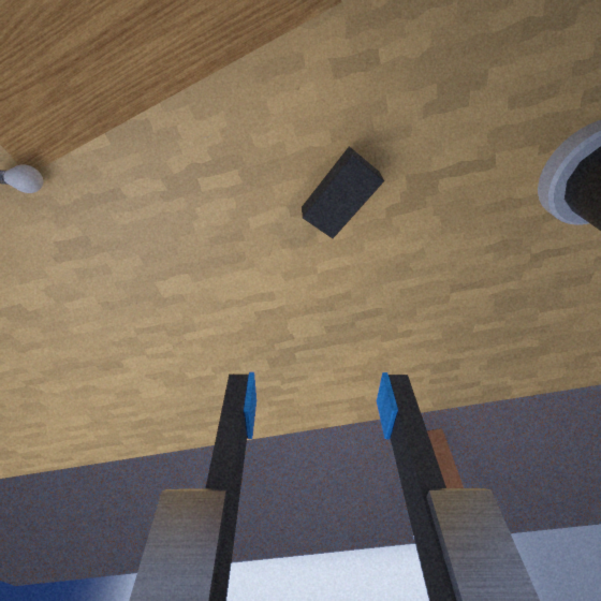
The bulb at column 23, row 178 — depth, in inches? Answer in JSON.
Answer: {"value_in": 11.7}
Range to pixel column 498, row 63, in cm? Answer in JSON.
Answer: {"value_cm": 27.1}
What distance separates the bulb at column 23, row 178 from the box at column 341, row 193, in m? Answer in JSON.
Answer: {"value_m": 0.270}
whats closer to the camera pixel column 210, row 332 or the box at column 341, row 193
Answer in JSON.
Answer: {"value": "box at column 341, row 193"}
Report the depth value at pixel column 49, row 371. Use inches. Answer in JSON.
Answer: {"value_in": 18.9}
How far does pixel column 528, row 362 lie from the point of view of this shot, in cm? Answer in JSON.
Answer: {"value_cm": 48.5}
